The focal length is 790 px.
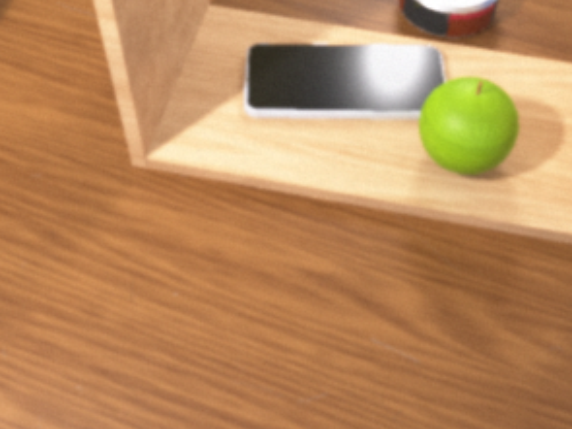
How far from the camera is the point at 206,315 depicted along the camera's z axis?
51.6 cm

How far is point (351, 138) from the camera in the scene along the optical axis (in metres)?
0.589

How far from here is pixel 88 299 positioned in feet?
1.712

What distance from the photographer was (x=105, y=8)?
0.466 m

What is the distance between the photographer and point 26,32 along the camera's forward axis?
66.9 centimetres

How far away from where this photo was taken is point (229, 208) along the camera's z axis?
565mm

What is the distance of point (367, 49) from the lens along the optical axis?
0.634 m

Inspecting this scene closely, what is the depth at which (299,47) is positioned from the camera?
63.4 cm
